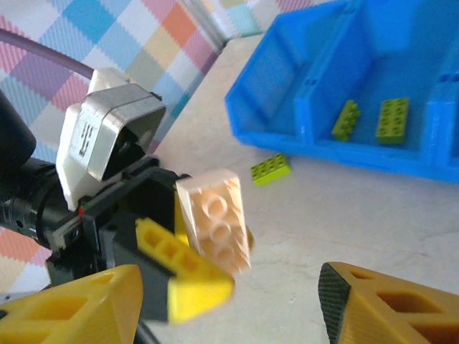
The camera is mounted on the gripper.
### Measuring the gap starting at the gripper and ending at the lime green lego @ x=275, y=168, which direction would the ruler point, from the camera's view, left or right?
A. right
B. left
A

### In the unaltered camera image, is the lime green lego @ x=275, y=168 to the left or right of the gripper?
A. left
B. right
B

